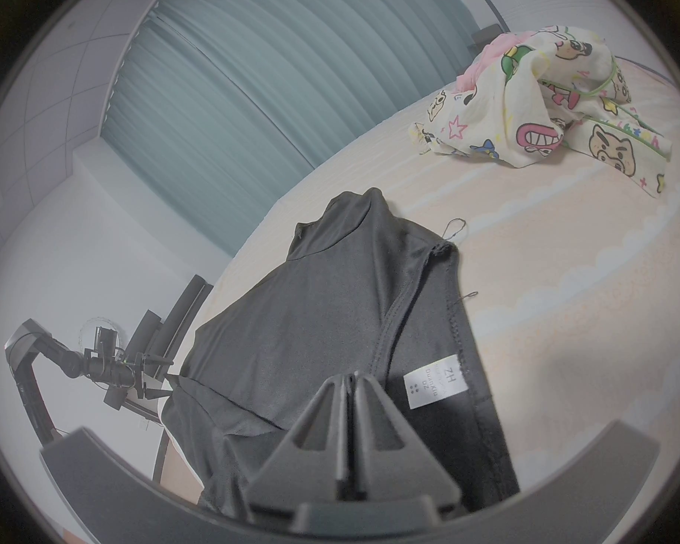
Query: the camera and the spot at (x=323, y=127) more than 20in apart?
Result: yes
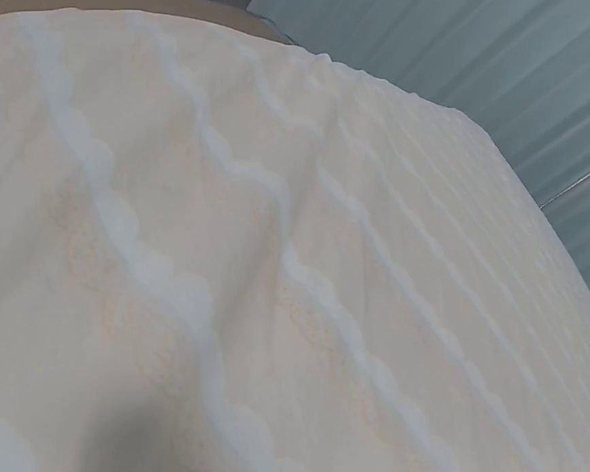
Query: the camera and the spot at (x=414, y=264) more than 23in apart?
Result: no
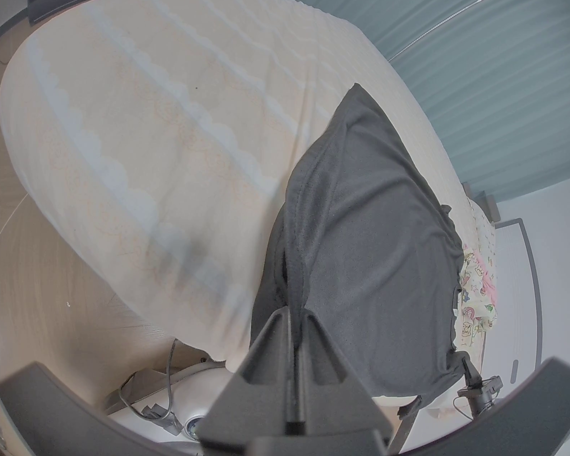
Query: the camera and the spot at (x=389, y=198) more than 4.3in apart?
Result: yes
